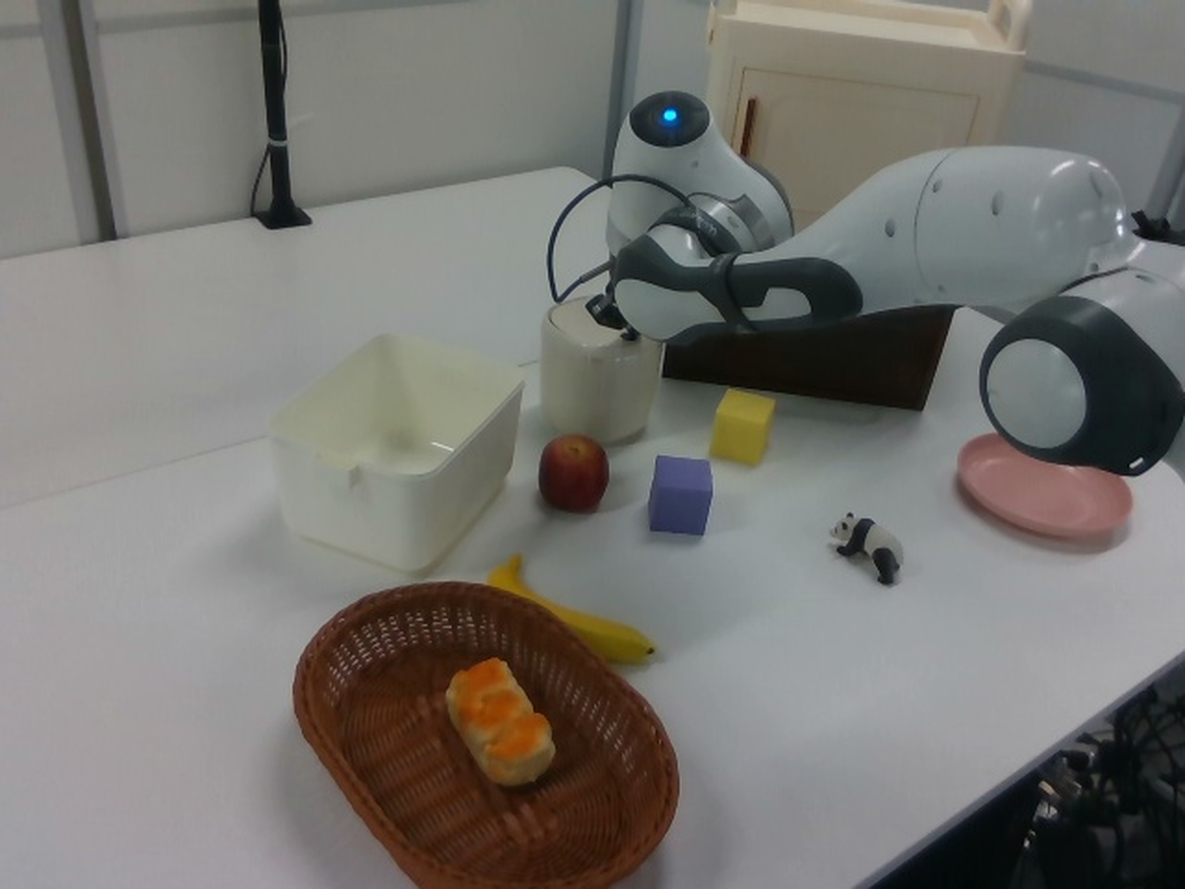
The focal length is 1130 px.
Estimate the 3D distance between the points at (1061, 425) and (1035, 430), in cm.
1.7
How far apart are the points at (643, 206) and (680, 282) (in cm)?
13.1
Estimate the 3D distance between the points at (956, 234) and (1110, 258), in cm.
9.5
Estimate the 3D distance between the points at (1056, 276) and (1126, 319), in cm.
7.0
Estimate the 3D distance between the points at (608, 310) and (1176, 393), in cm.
66.1
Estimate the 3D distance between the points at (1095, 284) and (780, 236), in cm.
34.0
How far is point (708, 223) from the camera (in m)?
0.965
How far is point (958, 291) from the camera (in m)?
0.777
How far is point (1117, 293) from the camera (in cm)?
68.0
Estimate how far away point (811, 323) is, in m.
0.861
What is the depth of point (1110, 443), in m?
0.654
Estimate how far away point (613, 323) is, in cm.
122.5
